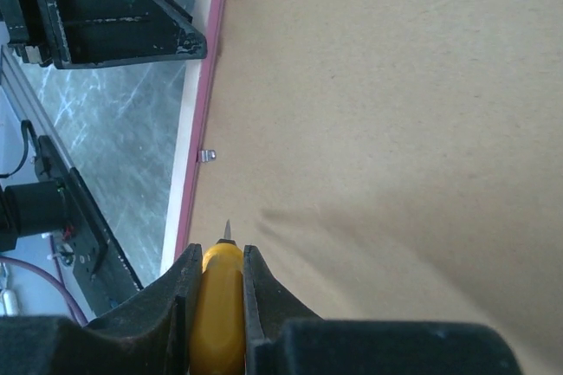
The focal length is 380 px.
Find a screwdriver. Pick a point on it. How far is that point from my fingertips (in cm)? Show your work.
Where the fingertips would meet: pixel (224, 253), depth ≈ 14.9 cm
Screwdriver: pixel (225, 303), depth ≈ 8.7 cm
Forward = object depth − fingertip depth = 8.7 − 14.9 = -6.2 cm
Right of the fingertips ≈ 0.3 cm
Down from the fingertips ≈ 0.4 cm
Straight-line distance = √(forward² + right² + down²) = √((-6.2)² + 0.3² + 0.4²) = 6.2 cm
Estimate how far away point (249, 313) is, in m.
0.080
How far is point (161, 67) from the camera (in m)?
0.298
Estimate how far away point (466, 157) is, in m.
0.151
